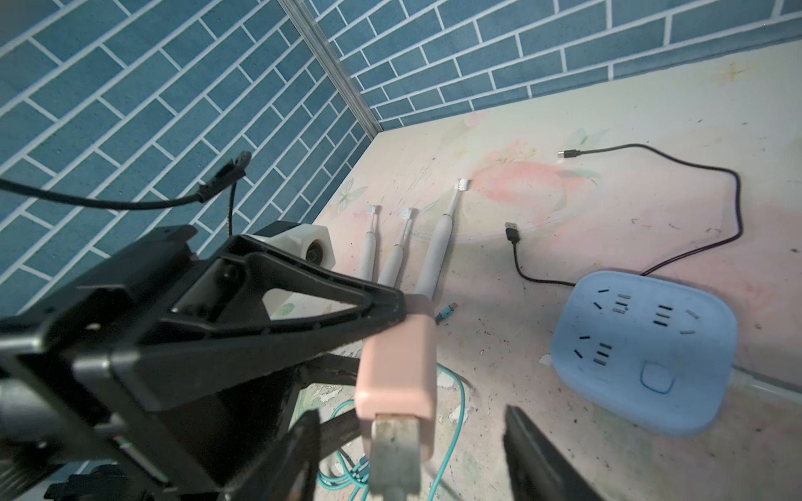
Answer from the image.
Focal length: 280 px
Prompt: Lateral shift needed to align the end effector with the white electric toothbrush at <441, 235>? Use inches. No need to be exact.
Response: 2 inches right

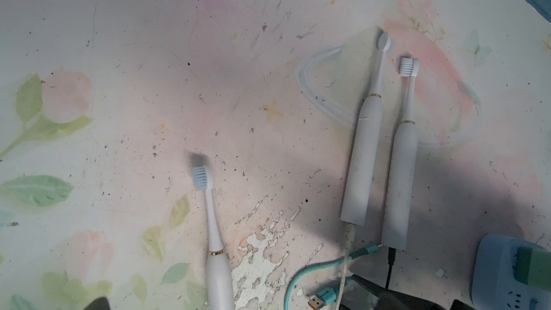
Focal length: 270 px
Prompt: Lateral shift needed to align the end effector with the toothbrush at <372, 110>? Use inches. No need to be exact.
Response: 6 inches right

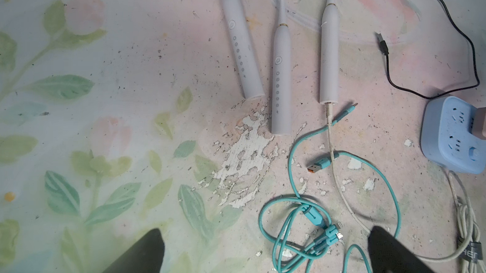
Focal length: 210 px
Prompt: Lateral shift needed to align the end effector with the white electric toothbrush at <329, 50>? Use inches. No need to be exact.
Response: 3 inches right

